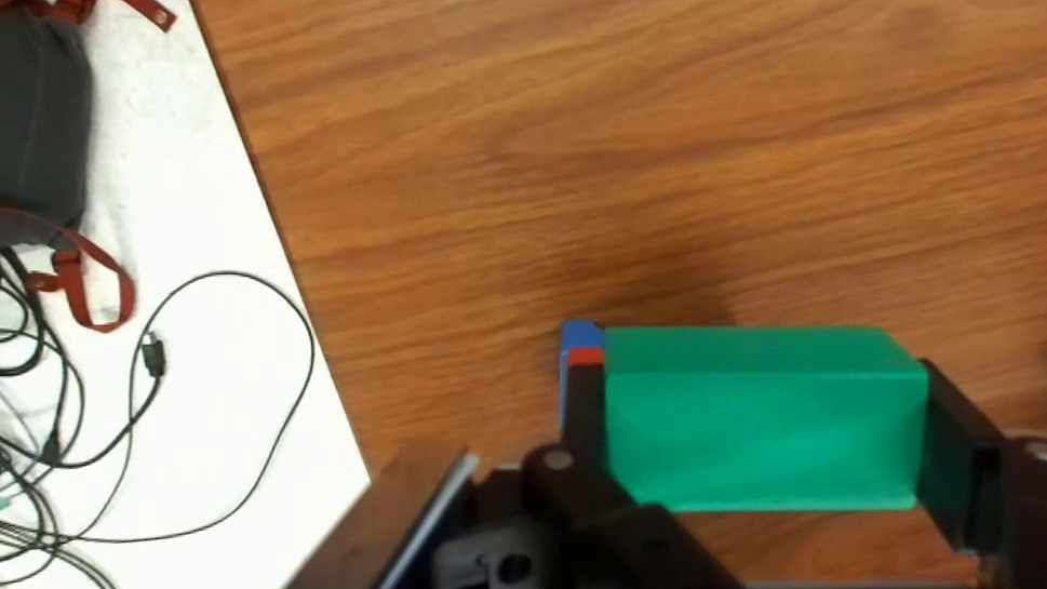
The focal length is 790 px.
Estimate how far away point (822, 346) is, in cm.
16.0
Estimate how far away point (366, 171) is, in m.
0.246
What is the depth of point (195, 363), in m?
0.998
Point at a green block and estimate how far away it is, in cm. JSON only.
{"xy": [764, 417], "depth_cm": 14.7}
